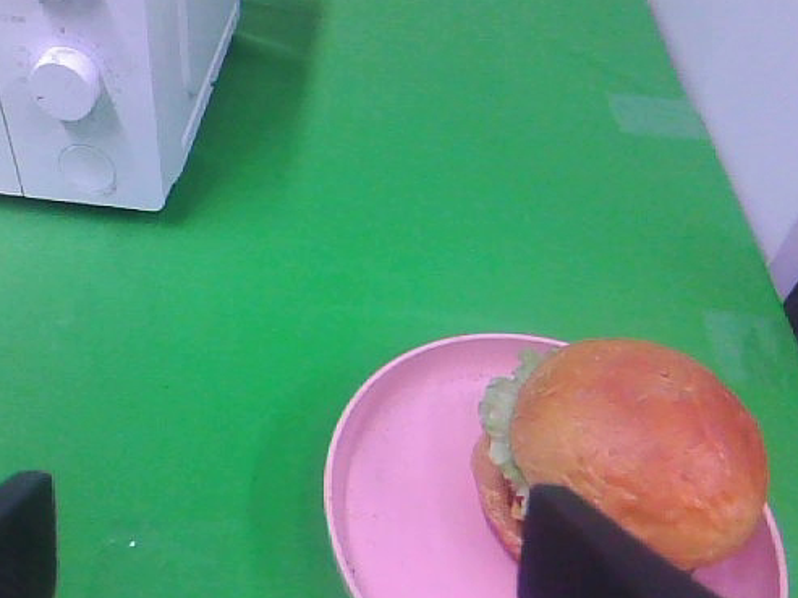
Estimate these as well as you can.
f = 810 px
20 centimeters forward along the gripper axis — would that still leave it short of the burger located at (622, 441)? Write 1 for yes and 0 for no. -> 0
How far do the fingertips need to slide left or right to match up with the burger located at (622, 441)? -> right by 12.8 centimeters
